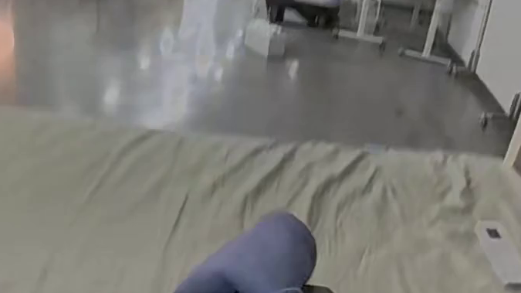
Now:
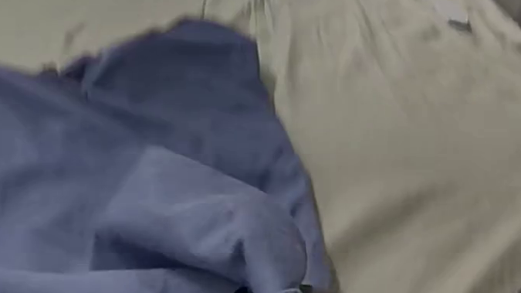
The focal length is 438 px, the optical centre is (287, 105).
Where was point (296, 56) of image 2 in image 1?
out of view
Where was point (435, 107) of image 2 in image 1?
out of view
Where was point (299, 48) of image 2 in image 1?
out of view
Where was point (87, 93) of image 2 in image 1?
out of view
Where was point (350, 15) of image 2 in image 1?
out of view
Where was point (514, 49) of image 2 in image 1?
out of view
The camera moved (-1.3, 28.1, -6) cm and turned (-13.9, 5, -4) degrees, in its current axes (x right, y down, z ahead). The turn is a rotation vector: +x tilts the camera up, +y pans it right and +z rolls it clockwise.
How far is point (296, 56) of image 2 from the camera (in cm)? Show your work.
In image 1: out of view, so can't triangulate
Depth by eye ~ 50.5 cm
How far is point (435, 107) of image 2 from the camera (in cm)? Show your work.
In image 1: out of view, so can't triangulate
Depth by eye ~ 48.6 cm
